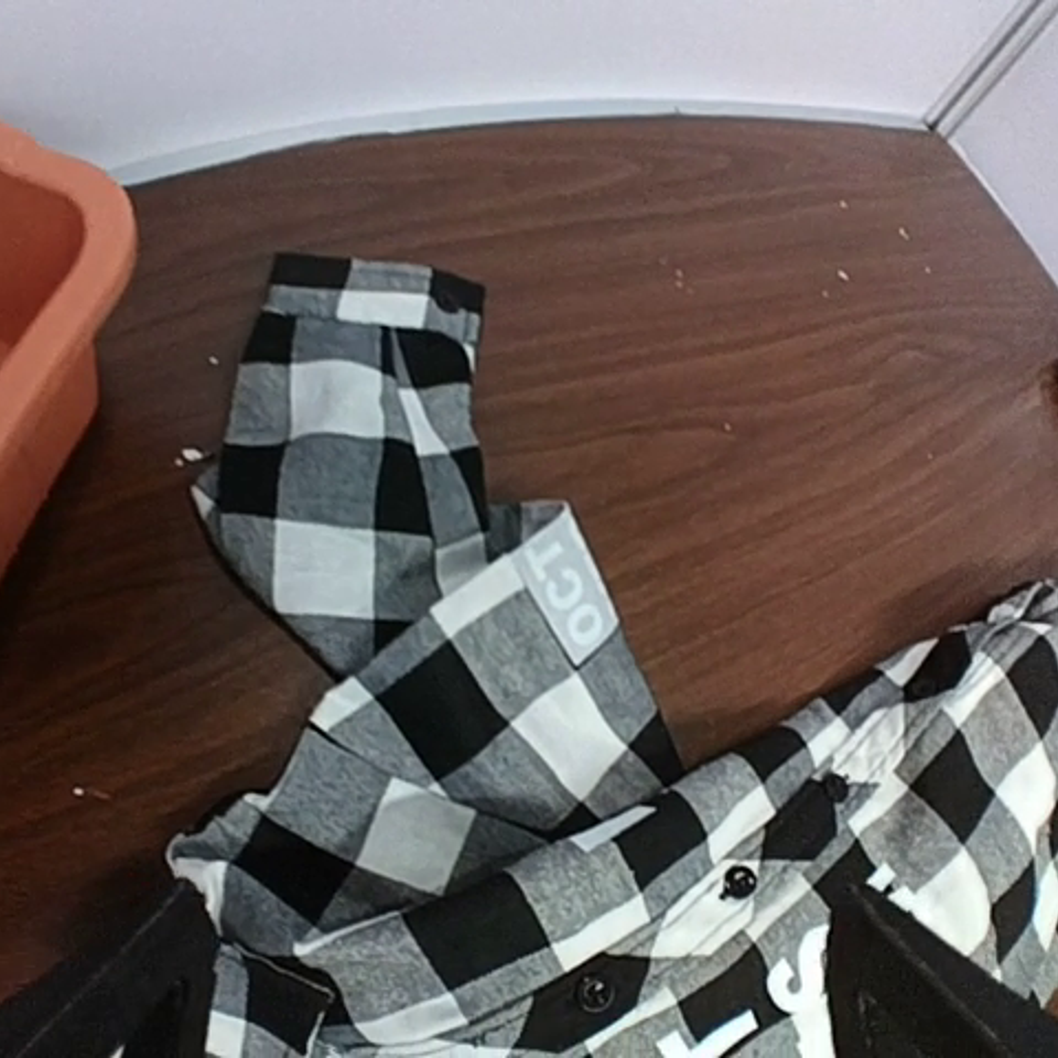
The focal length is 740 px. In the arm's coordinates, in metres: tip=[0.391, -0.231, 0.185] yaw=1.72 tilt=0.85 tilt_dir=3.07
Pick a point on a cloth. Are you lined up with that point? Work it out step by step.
Cloth: at (446, 904)
Where the gripper would land if lowered vertically: (402, 882)
Gap right in the image ≈ 0.009 m
Gap up in the image ≈ -0.005 m
Image right, in the arm's axes = (cos(yaw), sin(yaw)) = (cos(1.72), sin(1.72)) = (-0.149, 0.989)
Image up, in the arm's axes = (-sin(yaw), cos(yaw)) = (-0.989, -0.149)
Move = gap right * image right + gap up * image up = 0.009 * (-0.149, 0.989) + (-0.005) * (-0.989, -0.149) = (0.004, 0.010) m
Goal = tip + move = (0.391, -0.231) + (0.004, 0.010) = (0.395, -0.221) m
Length of the move = sqrt(0.004^2 + 0.010^2) = 0.011 m
Lined up (within 0.02 m)? 0.011 < 0.02, so yes
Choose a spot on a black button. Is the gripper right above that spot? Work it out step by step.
Black button: at (594, 990)
Where the gripper would land if lowered vertically: (402, 882)
Gap right in the image ≈ 0.058 m
Gap up in the image ≈ -0.036 m
Image right, in the arm's axes = (cos(yaw), sin(yaw)) = (cos(1.72), sin(1.72)) = (-0.149, 0.989)
Image up, in the arm's axes = (-sin(yaw), cos(yaw)) = (-0.989, -0.149)
Move = gap right * image right + gap up * image up = 0.058 * (-0.149, 0.989) + (-0.036) * (-0.989, -0.149) = (0.027, 0.063) m
Goal = tip + move = (0.391, -0.231) + (0.027, 0.063) = (0.418, -0.168) m
Length of the move = sqrt(0.027^2 + 0.063^2) = 0.069 m
Lined up (within 0.02 m)? 0.069 >= 0.02, so no
